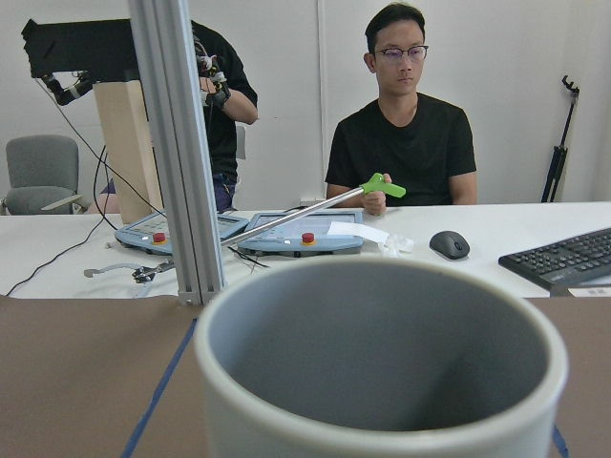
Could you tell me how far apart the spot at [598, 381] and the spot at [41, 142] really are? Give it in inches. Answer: I'd say 90.3 in.
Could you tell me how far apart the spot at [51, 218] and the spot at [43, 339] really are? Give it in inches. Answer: I'd say 35.5 in.
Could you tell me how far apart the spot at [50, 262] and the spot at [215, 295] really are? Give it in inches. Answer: I'd say 25.4 in.
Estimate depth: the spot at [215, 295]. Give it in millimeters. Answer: Close to 625 mm.
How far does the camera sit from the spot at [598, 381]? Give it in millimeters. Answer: Roughly 471 mm from the viewpoint.
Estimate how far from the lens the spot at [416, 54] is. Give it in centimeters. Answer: Roughly 130.7 cm from the viewpoint.
